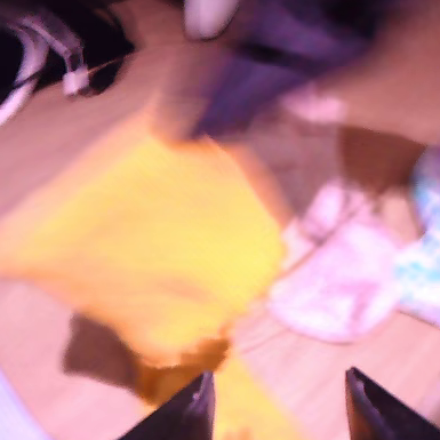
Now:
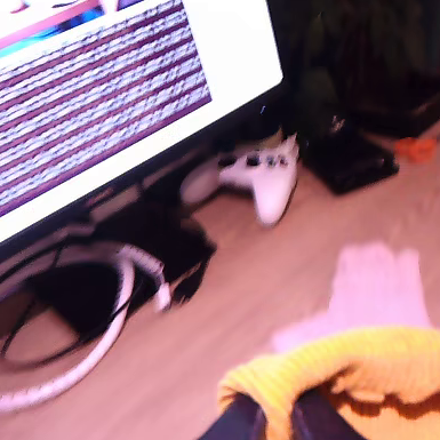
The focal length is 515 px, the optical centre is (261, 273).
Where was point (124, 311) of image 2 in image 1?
[29, 85]
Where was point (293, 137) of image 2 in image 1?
out of view
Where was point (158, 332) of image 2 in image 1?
[65, 116]
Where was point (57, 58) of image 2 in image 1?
out of view
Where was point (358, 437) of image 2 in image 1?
on the gripper
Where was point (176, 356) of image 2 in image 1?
[85, 143]
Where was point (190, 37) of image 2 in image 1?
out of view
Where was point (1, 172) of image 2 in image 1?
out of view
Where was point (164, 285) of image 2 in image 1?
[75, 69]
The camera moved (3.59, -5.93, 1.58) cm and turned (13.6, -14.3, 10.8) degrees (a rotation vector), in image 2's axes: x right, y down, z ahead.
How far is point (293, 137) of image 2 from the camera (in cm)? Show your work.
In image 1: out of view, so can't triangulate
Estimated depth: about 69.7 cm
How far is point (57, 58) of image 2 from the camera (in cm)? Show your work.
In image 1: out of view, so can't triangulate
Estimated depth: about 44.5 cm
